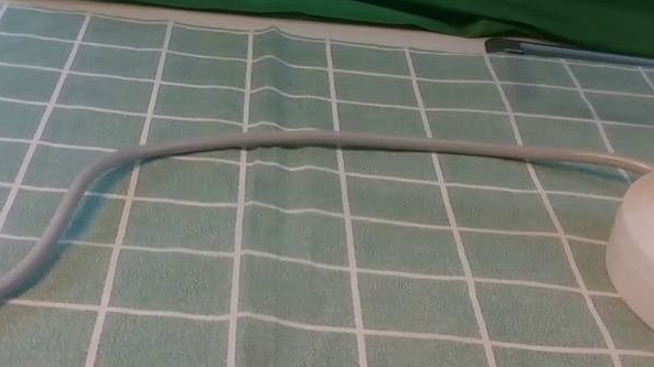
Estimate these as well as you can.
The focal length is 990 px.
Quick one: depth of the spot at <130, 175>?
44.4 centimetres
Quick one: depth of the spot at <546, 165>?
50.1 centimetres
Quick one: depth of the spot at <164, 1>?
61.6 centimetres
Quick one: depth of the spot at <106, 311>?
36.0 centimetres
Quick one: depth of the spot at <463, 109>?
54.3 centimetres
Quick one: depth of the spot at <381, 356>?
35.7 centimetres
